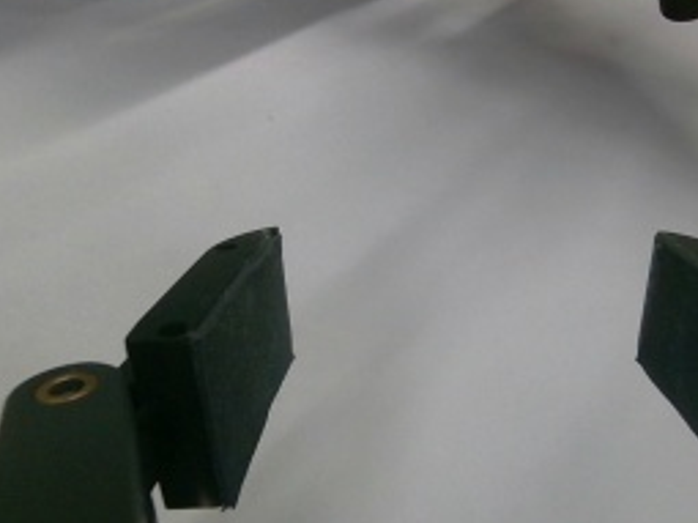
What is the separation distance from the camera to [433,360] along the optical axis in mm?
168

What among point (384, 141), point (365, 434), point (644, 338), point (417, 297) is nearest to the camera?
point (644, 338)

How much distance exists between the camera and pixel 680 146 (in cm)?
24.3

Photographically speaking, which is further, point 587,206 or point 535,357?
point 587,206

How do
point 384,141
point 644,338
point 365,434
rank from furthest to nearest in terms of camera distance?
point 384,141
point 365,434
point 644,338

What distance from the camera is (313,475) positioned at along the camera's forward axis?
14.5 cm

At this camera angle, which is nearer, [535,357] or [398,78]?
[535,357]

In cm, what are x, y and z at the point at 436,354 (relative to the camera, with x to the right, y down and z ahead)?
(2.5, 2.7, 16.9)

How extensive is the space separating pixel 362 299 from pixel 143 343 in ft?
0.333

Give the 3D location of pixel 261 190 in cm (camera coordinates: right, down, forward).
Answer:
(-2.6, -2.1, 18.5)

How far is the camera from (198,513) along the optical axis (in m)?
0.136

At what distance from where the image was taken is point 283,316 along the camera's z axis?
0.107m

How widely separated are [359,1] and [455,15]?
0.136ft

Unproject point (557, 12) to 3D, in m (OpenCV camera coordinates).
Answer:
(0.097, -0.116, 0.270)

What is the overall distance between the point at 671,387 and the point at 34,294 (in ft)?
0.474

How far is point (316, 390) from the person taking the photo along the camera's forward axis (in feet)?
0.513

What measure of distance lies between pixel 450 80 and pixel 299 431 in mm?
147

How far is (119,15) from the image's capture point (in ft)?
0.685

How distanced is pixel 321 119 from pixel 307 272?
0.197ft

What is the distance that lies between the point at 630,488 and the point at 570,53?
187mm

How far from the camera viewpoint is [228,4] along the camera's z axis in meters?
0.223

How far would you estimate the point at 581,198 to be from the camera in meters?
0.214

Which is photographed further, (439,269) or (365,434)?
(439,269)
